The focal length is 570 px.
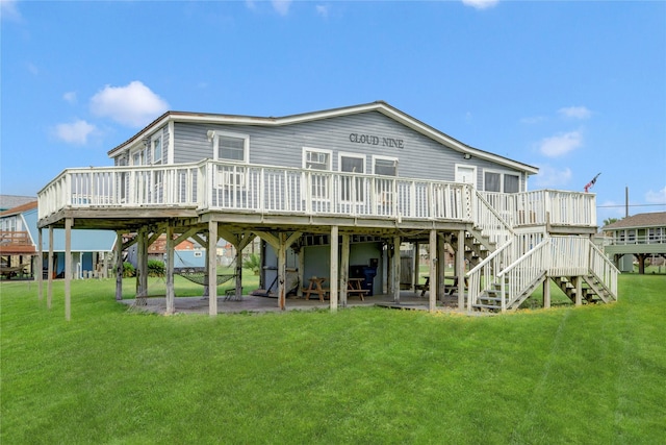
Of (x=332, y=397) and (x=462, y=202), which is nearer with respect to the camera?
(x=332, y=397)

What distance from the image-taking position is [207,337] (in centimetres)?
1103

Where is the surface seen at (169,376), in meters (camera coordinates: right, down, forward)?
(-2.56, 2.41, 8.88)

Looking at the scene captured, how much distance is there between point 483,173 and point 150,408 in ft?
51.9

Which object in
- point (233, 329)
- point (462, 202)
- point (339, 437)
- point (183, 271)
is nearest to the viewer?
point (339, 437)

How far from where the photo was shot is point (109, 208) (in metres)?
13.4

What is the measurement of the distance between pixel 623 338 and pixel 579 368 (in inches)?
104

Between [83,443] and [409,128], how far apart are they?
14899 millimetres

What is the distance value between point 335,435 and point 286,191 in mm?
7529

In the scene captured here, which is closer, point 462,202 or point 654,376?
point 654,376

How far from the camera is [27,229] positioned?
36.6 meters

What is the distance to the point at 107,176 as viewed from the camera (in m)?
13.7

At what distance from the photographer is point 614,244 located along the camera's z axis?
43062 millimetres

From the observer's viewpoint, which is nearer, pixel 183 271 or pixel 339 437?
pixel 339 437

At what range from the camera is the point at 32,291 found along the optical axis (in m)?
24.9

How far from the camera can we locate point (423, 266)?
51656mm

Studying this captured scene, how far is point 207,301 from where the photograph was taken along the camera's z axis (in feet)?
58.1

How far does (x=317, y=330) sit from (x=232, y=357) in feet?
7.56

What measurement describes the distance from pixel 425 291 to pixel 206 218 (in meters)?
9.50

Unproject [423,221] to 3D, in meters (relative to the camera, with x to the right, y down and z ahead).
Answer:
(2.44, -0.03, 15.41)

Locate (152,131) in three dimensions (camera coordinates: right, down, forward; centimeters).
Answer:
(-532, -267, 1677)

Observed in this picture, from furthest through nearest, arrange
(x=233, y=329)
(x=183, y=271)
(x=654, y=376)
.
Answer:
(x=183, y=271) → (x=233, y=329) → (x=654, y=376)

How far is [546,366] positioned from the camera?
9.48 metres
